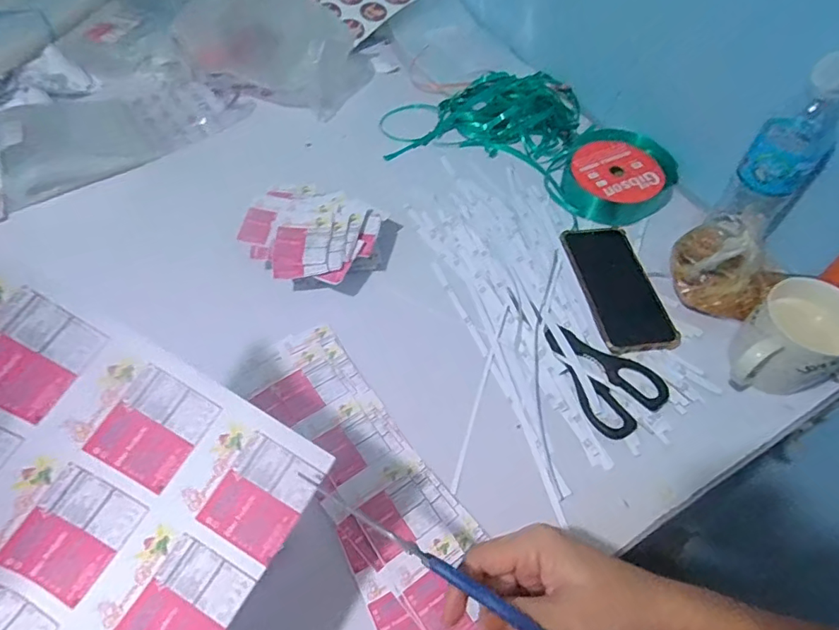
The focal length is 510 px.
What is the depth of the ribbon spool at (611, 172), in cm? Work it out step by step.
Edges: (561, 178), (678, 178)
Real size across the view ≈ 14.8 cm
Size in the image = 678 - 561 = 117 px
Depth = focal length × real size / size in the image = 510 × 14.8 / 117 = 64.5 cm
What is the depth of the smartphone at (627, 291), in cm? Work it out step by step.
Edges: (583, 229), (649, 350)
Real size across the view ≈ 15.2 cm
Size in the image = √((649 - 583)² + (350 - 229)²) = 138 px
Depth = focal length × real size / size in the image = 510 × 15.2 / 138 = 56.2 cm
